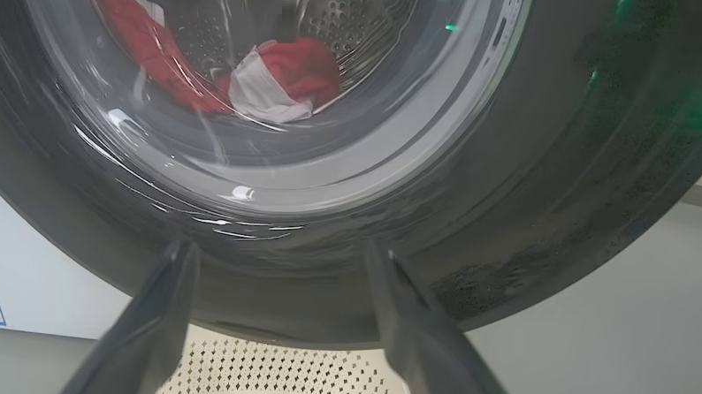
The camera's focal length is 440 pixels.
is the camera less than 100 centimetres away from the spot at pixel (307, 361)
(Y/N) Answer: Y.
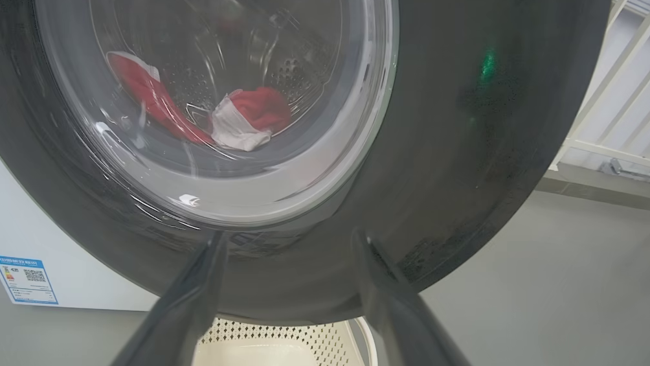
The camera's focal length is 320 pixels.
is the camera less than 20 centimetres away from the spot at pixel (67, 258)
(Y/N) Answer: N.
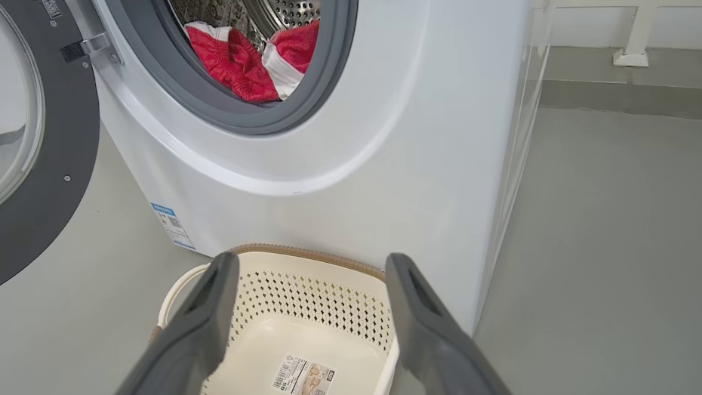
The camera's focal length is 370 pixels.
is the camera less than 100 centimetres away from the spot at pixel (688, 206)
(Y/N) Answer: Y.
